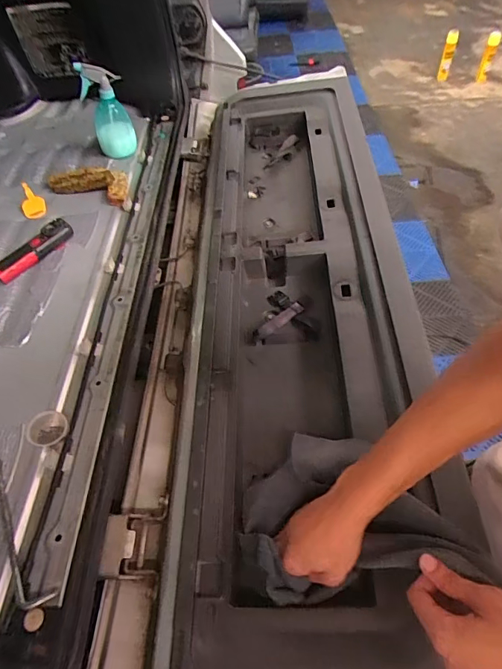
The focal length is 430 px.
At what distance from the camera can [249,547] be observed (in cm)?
51.8

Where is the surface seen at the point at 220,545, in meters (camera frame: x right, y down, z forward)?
(-0.035, 0.247, 0.505)

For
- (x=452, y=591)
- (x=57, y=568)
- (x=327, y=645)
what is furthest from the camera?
(x=57, y=568)

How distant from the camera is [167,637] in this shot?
44.3 cm

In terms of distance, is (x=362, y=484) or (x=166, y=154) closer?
(x=362, y=484)

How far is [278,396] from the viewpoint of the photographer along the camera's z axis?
651mm

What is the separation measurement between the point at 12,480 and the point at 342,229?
26.29 inches

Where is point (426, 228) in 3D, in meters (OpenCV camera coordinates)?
(0.853, -0.516, 2.102)

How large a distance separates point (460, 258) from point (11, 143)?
178.2 centimetres

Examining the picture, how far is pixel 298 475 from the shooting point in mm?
521

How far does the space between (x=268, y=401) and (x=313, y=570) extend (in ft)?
0.802

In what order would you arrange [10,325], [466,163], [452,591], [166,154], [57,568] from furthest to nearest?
[466,163]
[166,154]
[10,325]
[57,568]
[452,591]

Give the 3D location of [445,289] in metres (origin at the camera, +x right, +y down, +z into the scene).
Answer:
(0.832, -0.193, 1.853)

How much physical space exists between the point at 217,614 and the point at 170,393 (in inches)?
12.54

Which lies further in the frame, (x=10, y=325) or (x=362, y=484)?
(x=10, y=325)

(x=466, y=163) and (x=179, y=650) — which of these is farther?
(x=466, y=163)

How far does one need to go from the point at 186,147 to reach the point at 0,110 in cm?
53.6

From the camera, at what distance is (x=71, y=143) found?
3.393 feet

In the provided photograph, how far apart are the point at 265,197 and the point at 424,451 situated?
2.304 feet

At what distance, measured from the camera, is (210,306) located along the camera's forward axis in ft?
2.332

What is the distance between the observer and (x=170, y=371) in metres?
0.697

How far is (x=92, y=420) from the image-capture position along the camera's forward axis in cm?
60.9

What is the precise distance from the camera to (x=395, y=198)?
2.194 metres
